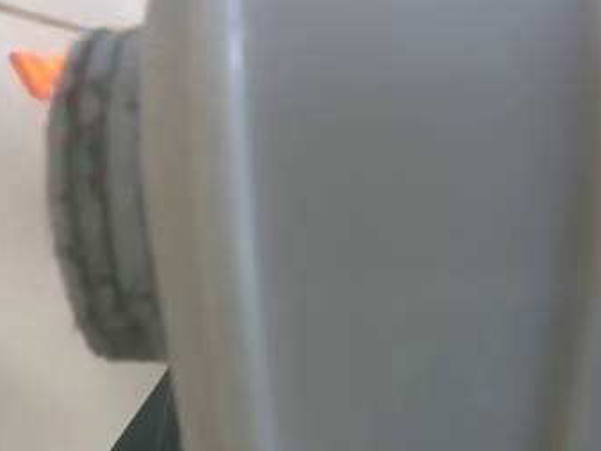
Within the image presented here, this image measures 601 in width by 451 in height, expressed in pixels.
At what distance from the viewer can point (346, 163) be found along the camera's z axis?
46mm

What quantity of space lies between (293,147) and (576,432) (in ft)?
0.09

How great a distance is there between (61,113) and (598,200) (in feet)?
0.13

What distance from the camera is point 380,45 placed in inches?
1.86

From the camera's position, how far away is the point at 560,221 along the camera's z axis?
0.05 meters

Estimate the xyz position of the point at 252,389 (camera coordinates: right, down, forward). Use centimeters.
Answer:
(-0.3, 1.1, 4.8)

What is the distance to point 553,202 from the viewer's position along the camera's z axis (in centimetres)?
4.7

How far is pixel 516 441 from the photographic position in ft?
0.17

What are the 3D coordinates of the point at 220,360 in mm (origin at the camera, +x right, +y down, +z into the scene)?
(-6, 9, 48)

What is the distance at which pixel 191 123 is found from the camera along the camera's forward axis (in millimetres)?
47

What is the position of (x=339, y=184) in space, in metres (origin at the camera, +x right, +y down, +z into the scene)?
(0.003, -0.003, 0.047)

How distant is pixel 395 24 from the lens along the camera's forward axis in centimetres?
4.8

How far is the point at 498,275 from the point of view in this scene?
0.156 feet

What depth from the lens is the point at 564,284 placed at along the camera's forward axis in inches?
1.87
